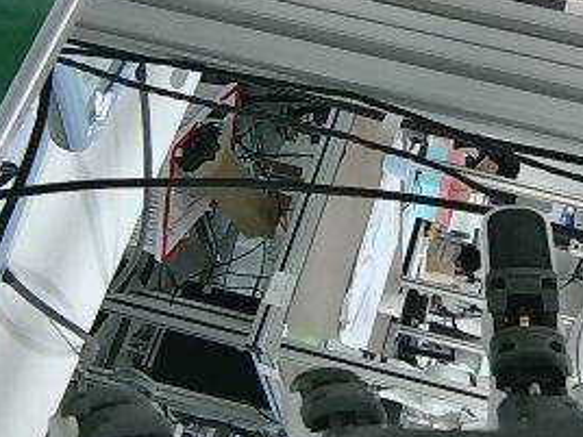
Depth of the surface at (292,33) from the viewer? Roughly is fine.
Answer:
The depth is 489 mm.
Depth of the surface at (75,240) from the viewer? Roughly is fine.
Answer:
The depth is 1108 mm.
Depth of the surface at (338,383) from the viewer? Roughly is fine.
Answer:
The depth is 218 mm.
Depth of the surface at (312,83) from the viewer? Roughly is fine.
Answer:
The depth is 488 mm.
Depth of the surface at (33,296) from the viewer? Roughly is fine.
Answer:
The depth is 1035 mm.
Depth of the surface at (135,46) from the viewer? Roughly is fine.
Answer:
The depth is 513 mm.
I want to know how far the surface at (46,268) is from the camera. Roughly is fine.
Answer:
Looks like 1063 mm.
